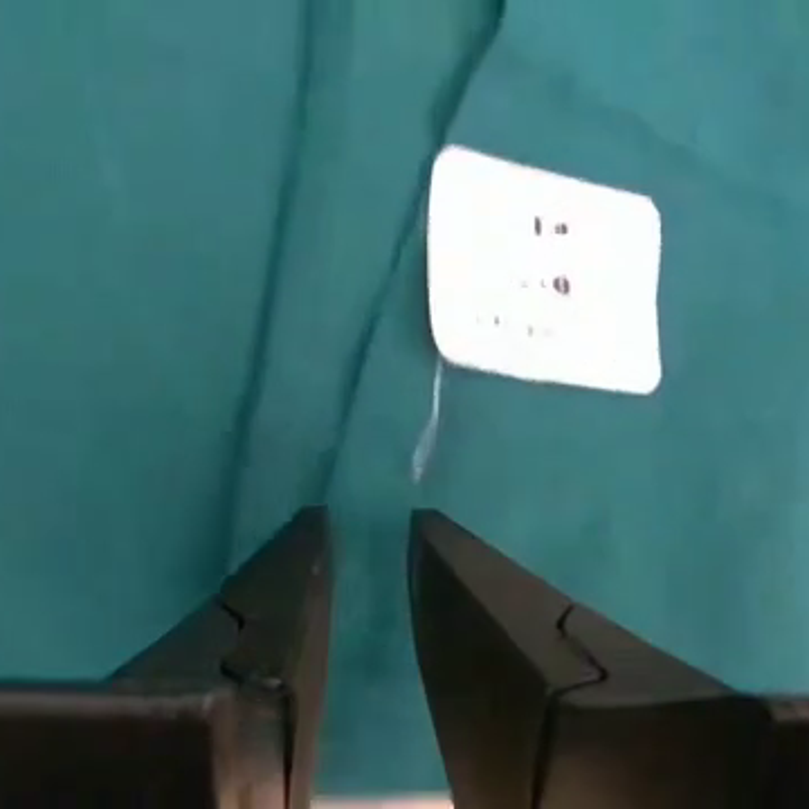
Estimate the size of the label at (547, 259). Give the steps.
Real span ~ 4.1 cm
Edges: (532, 381), (558, 174)
Apparent span = sqrt((558 - 532)**2 + (381 - 174)**2) = 209 px
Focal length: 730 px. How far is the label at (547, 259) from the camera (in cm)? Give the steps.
Distance from the camera = focal length * real span / apparent span = 730 * 4.1 / 209 = 14.3 cm
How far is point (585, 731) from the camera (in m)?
0.053
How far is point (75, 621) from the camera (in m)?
0.107
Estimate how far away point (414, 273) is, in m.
0.127
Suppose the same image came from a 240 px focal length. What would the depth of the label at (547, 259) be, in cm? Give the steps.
Distance from the camera = focal length * real span / apparent span = 240 * 4.1 / 209 = 4.7 cm
